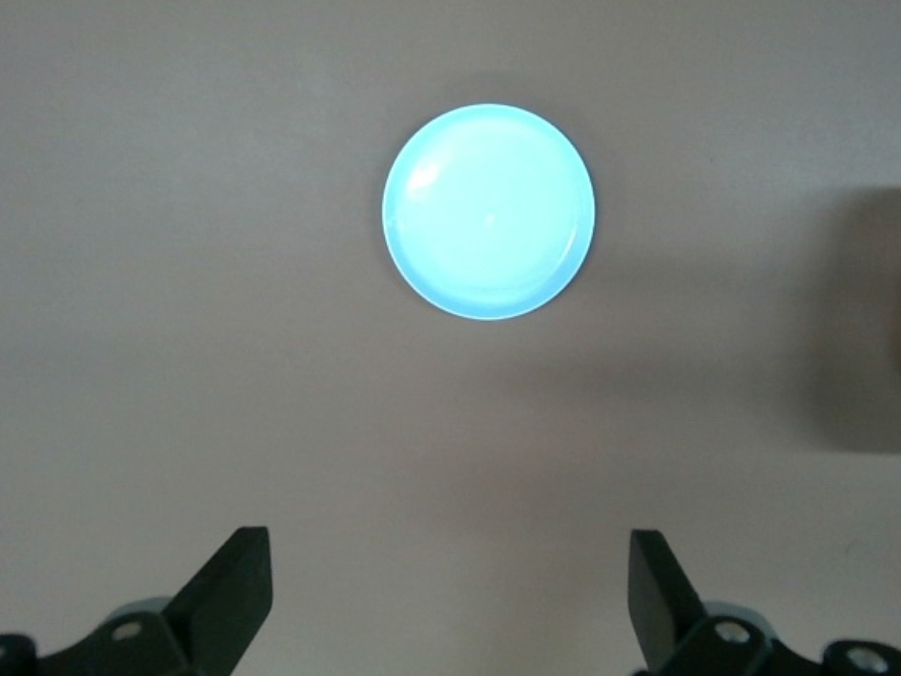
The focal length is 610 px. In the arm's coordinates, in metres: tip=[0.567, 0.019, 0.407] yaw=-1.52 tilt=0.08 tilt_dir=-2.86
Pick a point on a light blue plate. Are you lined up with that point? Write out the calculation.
Light blue plate: at (488, 208)
Where the gripper would land: (468, 327)
Gap right in the image ≈ 0.020 m
Gap up in the image ≈ 0.108 m
Image right, in the arm's axes = (cos(yaw), sin(yaw)) = (cos(-1.52), sin(-1.52)) = (0.051, -0.999)
Image up, in the arm's axes = (-sin(yaw), cos(yaw)) = (0.999, 0.051)
Move = gap right × image right + gap up × image up = 0.020 × (0.051, -0.999) + 0.108 × (0.999, 0.051) = (0.109, -0.014) m
New position = tip + move = (0.567, 0.019) + (0.109, -0.014) = (0.676, 0.005) m
Length of the move = √(0.109² + (-0.014)²) = 0.110 m
Lined up (within 0.02 m)? 0.110 ≥ 0.02, so no
